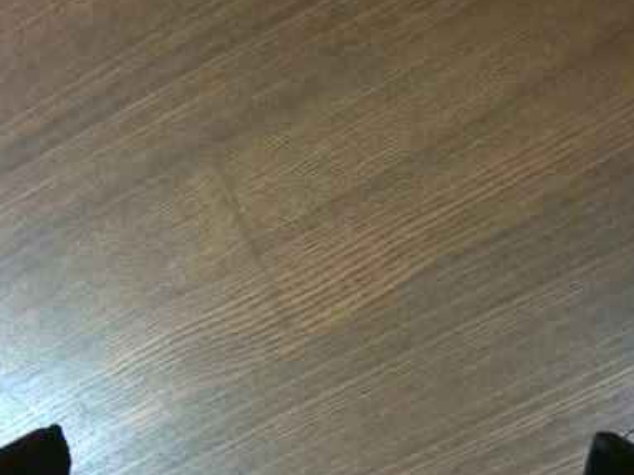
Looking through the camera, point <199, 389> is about 26 cm away.
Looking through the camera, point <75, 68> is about 29 cm away.
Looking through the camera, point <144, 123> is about 28 cm away.
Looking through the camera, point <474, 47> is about 26 cm away.
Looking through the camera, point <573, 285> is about 25 cm away.
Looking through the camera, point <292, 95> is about 27 cm away.
